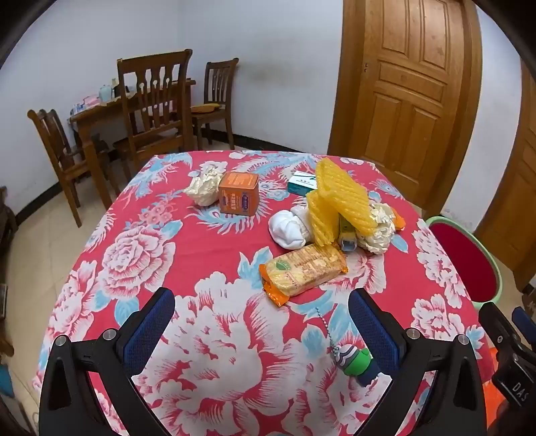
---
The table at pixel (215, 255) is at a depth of 23.3 cm.
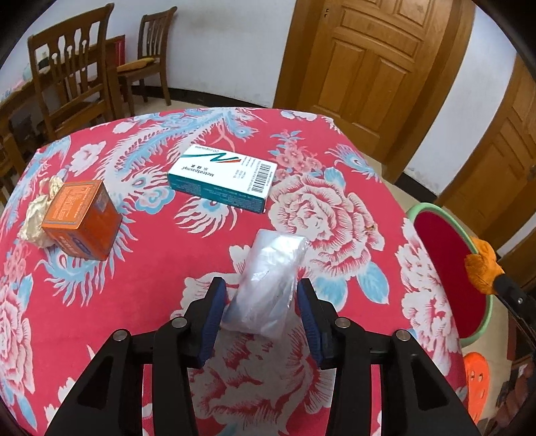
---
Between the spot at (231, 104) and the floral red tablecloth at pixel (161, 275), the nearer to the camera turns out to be the floral red tablecloth at pixel (161, 275).
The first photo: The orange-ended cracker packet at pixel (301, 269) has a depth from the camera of 19.6 cm.
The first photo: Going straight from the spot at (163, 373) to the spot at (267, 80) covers 185.3 cm.
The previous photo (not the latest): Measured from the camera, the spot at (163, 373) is 12.9 cm away.
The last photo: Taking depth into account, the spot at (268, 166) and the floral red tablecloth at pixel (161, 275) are 12.8 cm apart.
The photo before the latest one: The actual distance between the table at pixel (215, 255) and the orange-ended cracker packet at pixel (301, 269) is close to 10.0 cm.
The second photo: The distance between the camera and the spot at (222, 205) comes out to 17.4 cm.
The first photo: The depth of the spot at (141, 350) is 6.5 cm.
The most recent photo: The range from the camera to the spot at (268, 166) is 18.3 cm.
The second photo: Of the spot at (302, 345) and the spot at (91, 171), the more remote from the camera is the spot at (91, 171).
